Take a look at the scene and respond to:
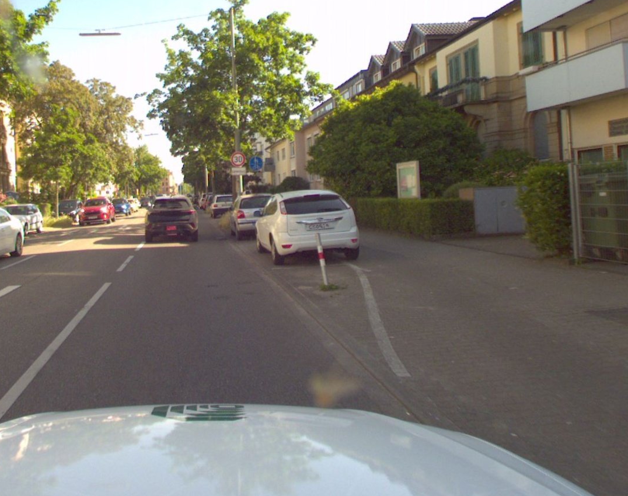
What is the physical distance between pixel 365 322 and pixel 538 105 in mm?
16088

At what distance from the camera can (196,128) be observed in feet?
78.2

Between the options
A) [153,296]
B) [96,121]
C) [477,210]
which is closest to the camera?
[153,296]

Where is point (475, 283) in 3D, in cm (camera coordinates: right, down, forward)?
(213, 46, 867)

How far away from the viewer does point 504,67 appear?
2412cm

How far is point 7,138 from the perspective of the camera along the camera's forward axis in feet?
185

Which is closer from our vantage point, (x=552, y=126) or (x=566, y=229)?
(x=566, y=229)

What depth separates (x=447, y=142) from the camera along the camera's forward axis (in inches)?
817

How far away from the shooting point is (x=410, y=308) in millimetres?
7220

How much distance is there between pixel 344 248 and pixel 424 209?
12.3 feet

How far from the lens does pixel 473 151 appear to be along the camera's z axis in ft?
70.4

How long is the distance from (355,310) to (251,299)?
1560 millimetres

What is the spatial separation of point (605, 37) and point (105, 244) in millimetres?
17001

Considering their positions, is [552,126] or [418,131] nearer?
[418,131]

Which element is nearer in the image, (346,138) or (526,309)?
(526,309)

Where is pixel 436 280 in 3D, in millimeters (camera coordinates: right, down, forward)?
(1686, 443, 9037)

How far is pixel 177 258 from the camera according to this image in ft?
43.7

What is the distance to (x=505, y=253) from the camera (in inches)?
455

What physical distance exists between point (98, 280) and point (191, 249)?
5.77 m

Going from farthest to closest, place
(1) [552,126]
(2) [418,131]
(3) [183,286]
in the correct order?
(1) [552,126] > (2) [418,131] > (3) [183,286]

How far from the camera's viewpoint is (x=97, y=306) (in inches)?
289

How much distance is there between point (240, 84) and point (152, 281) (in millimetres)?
15502

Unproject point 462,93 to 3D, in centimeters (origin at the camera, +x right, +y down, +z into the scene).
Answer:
(634, -691, 2684)
